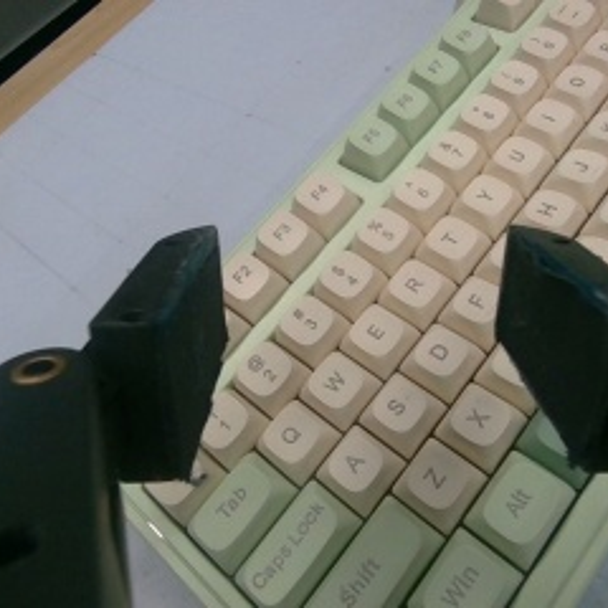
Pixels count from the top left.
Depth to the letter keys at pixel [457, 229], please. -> Roughly 17.0 centimetres from the viewpoint.
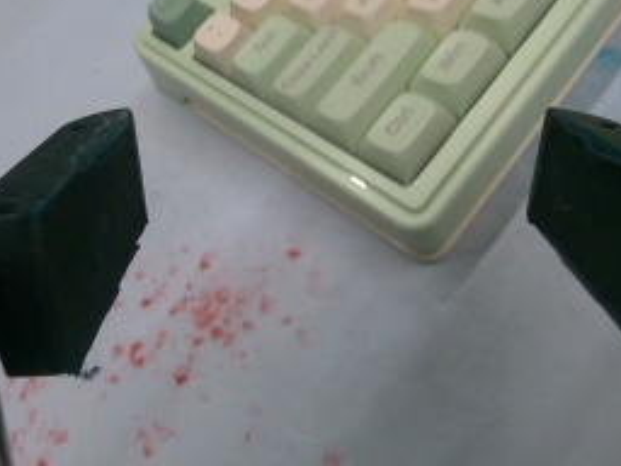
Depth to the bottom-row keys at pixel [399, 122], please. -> Roughly 13.8 centimetres from the viewpoint.
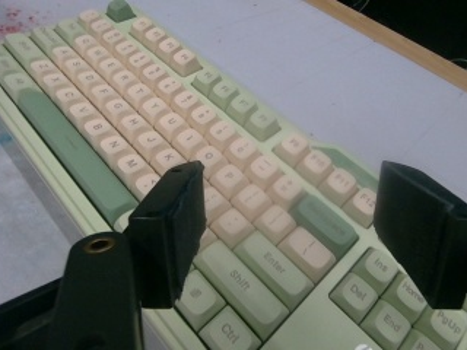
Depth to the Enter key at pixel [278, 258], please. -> Roughly 16.0 centimetres from the viewpoint.
